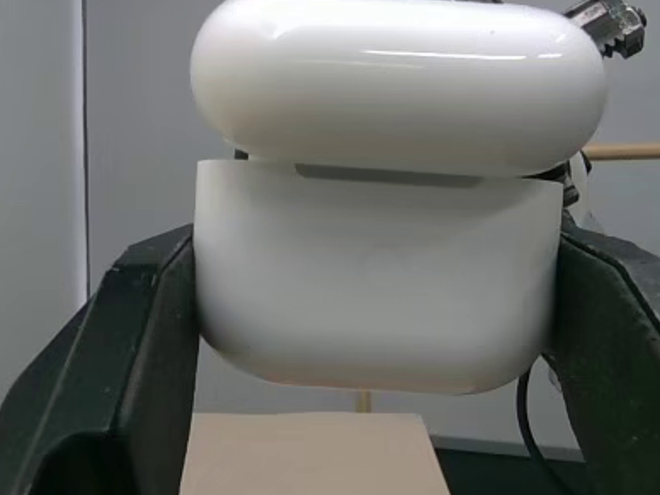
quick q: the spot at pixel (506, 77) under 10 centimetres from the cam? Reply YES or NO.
YES.
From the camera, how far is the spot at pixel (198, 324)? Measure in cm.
9.3 centimetres.
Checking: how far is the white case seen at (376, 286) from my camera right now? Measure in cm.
8.8 centimetres.
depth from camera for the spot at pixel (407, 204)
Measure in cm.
8.7 centimetres.
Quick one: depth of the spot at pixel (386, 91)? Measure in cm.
7.4 centimetres.
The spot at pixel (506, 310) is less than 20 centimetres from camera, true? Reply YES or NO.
YES.
